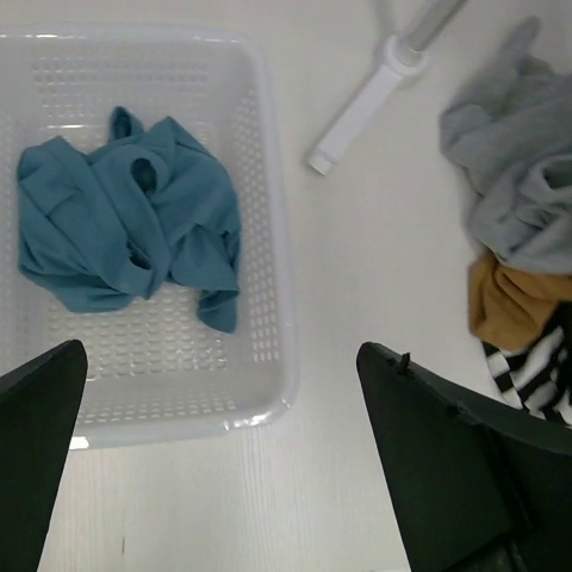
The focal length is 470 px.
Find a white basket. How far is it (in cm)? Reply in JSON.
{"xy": [167, 378], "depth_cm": 45.6}
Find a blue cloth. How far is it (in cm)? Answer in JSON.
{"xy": [132, 215], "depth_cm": 43.0}
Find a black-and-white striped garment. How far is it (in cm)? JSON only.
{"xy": [557, 378], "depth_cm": 48.4}
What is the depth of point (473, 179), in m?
0.530
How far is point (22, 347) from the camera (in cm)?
43.0
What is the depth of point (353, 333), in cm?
49.3
